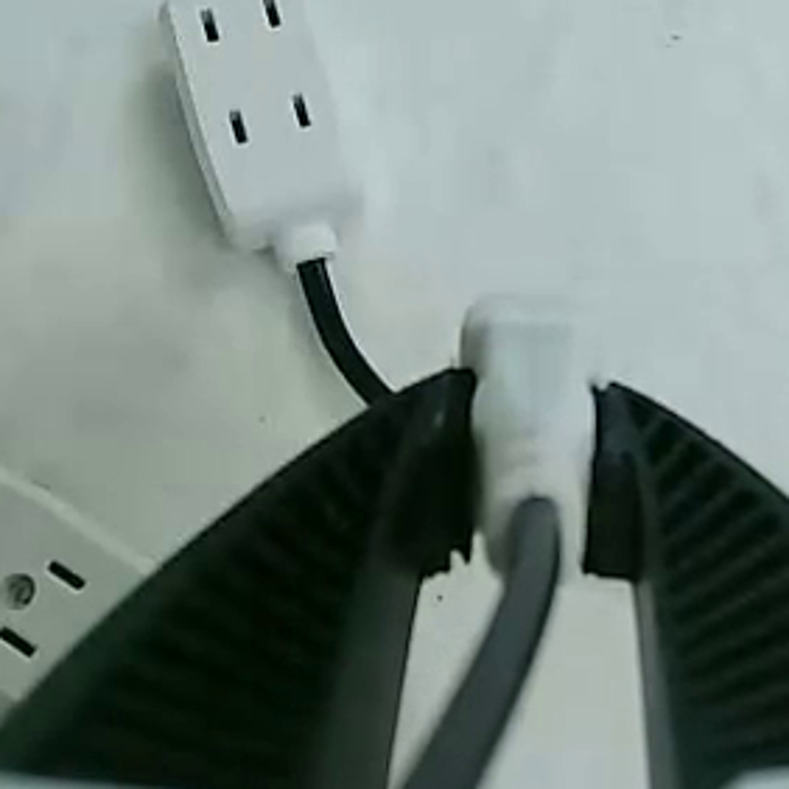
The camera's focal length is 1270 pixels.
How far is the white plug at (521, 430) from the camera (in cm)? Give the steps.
Physical size ~ 1.2 cm
Endpoints: (474, 436), (591, 422)
Size in the image = sqrt((591 - 474)**2 + (436 - 422)**2) = 118 px
Depth = focal length * physical size / size in the image = 1270 * 1.2 / 118 = 12.9 cm
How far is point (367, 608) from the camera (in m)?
0.101
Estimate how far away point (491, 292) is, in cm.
24.8
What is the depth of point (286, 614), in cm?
9.8
